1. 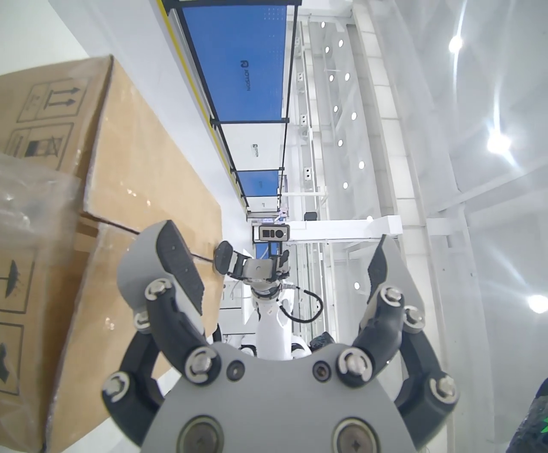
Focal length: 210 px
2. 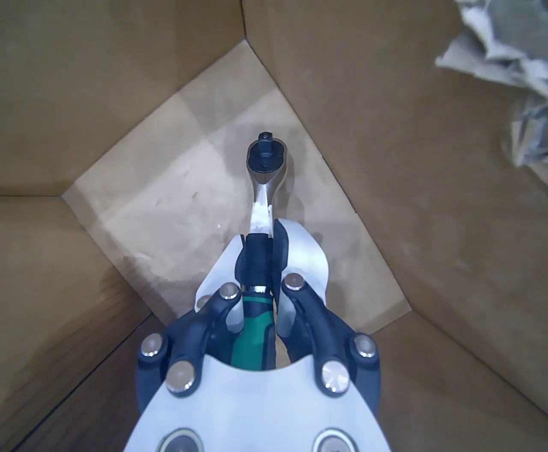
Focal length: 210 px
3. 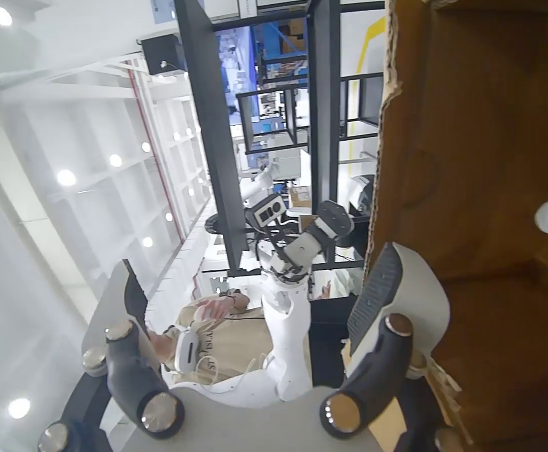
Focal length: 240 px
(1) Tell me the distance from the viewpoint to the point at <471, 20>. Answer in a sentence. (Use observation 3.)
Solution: Its depth is about 0.14 meters.
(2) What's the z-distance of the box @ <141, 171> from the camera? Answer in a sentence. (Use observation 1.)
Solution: I'd estimate 0.16 meters.
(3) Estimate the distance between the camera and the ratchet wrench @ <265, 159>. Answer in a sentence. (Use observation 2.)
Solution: The camera is 0.14 meters from the ratchet wrench @ <265, 159>.
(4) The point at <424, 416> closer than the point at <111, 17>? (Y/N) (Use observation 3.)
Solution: Y.
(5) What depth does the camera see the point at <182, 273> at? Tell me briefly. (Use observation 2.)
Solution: Roughly 0.20 meters.
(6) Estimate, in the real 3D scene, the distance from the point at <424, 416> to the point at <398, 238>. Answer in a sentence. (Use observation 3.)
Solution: It's about 0.18 meters.
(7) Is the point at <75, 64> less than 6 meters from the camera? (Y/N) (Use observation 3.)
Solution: Y.
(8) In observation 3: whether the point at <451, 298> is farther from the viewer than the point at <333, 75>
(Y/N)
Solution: N.
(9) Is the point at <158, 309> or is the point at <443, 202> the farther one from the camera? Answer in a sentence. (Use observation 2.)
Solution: The point at <158, 309> is the farther one.
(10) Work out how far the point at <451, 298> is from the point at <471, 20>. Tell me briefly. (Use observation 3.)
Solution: Best guess: 0.22 meters.
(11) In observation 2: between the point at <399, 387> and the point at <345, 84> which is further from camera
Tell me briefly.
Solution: The point at <399, 387>, I'd say.
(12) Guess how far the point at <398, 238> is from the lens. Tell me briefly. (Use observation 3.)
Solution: Estimated at 0.23 meters.
